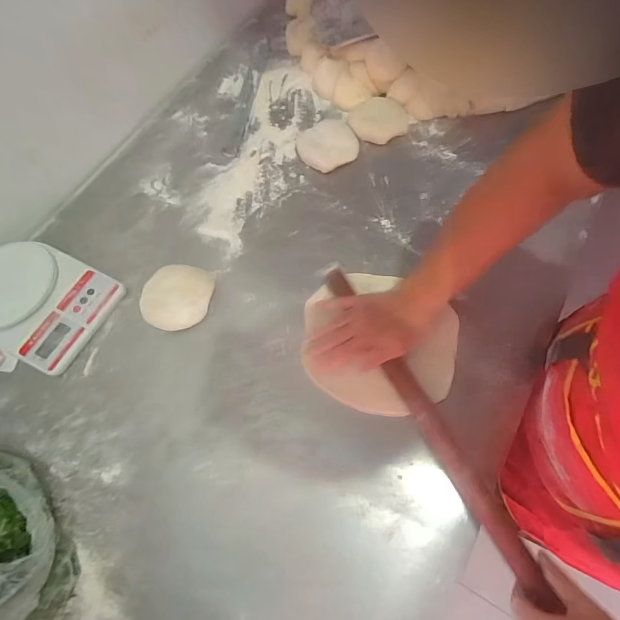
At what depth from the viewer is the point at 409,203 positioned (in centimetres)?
57.8

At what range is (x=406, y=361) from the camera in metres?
0.47

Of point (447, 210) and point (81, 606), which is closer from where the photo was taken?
point (81, 606)

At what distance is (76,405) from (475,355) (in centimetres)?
54.5

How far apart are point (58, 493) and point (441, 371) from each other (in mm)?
502

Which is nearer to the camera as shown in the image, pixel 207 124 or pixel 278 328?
pixel 278 328

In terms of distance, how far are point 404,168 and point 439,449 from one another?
44.7 cm

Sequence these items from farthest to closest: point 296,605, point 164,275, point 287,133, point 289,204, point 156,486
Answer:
point 287,133 → point 289,204 → point 164,275 → point 156,486 → point 296,605

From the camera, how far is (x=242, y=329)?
53.5cm

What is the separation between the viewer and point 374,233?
1.858 feet

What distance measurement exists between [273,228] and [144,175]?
0.26m

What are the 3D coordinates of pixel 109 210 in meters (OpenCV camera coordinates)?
(-0.328, -0.168, 0.646)

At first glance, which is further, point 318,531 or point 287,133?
point 287,133

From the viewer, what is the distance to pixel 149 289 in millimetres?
538

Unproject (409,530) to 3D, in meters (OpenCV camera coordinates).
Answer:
(0.117, 0.252, 0.406)

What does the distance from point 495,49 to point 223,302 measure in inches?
25.20

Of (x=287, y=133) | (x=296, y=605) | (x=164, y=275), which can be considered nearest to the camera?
(x=296, y=605)

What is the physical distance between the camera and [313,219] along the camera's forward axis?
23.09 inches

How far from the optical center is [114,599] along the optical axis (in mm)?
439

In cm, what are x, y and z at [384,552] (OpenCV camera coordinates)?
(8.8, 27.5, 40.7)

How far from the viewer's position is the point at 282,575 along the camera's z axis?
421 millimetres

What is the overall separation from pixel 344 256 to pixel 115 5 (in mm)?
575

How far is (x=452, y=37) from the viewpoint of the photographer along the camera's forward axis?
22.92 inches
